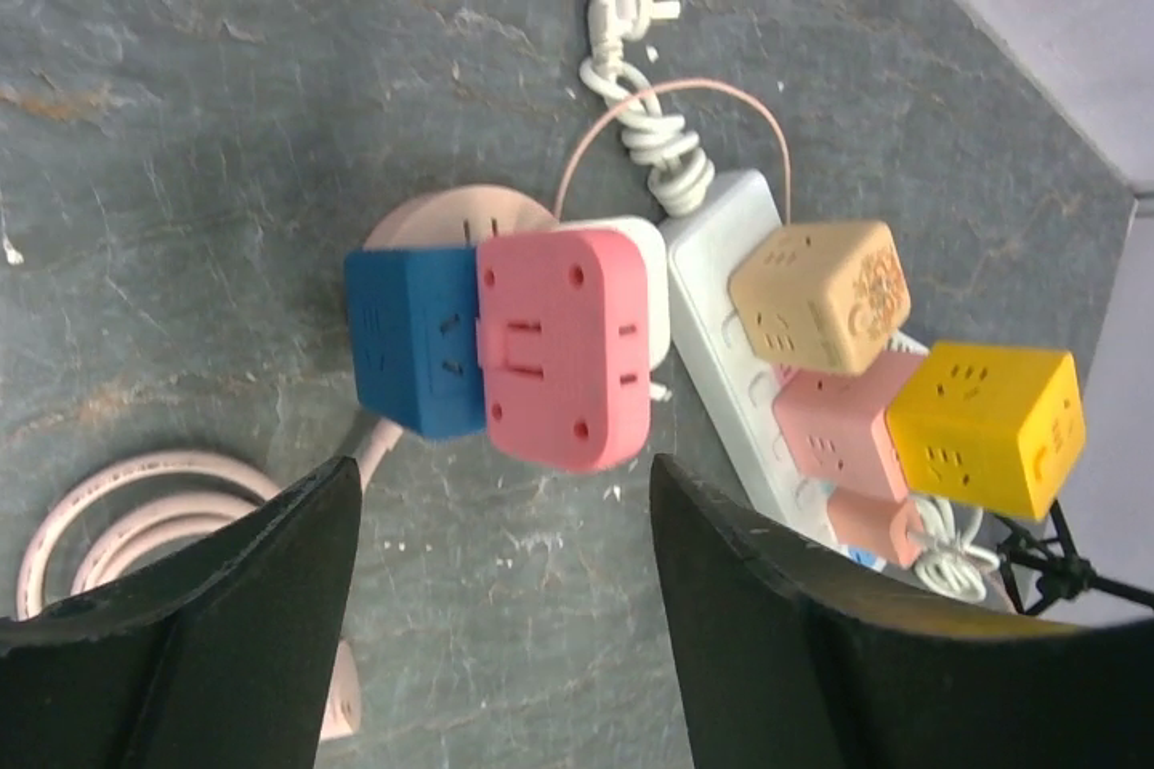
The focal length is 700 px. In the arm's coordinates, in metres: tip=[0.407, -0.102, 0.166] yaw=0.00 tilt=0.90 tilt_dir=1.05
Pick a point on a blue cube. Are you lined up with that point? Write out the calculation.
Blue cube: pixel (412, 303)
Where the gripper would land if lowered vertically: (304, 390)
Gap right in the image ~ 0.009 m
Gap up in the image ~ 0.035 m
Image right, in the arm's axes = (cos(yaw), sin(yaw)) = (cos(0.00), sin(0.00)) = (1.000, 0.000)
Image up, in the arm's axes = (-sin(yaw), cos(yaw)) = (0.000, 1.000)
Move = gap right * image right + gap up * image up = 0.009 * (1.000, 0.000) + 0.035 * (0.000, 1.000) = (0.009, 0.035) m
Target = tip + move = (0.407, -0.102) + (0.009, 0.035) = (0.416, -0.067) m
Length of the move = sqrt(0.009**2 + 0.035**2) = 0.036 m
Lined up (within 0.02 m)? 0.036 >= 0.02, so no
